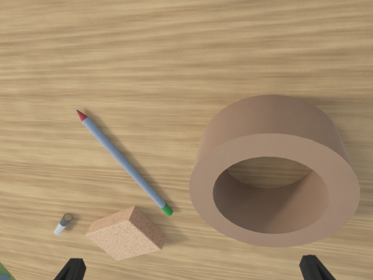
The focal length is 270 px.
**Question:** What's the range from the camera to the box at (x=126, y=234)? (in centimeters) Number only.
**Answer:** 30.2

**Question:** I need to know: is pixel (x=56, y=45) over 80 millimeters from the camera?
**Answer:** Yep.

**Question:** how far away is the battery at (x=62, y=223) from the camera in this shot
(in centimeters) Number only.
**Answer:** 33.6

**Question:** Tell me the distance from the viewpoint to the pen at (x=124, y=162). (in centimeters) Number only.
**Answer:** 25.5

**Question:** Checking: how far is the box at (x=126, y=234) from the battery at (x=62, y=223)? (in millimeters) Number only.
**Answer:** 92

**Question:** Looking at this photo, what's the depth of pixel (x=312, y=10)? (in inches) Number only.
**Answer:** 6.2

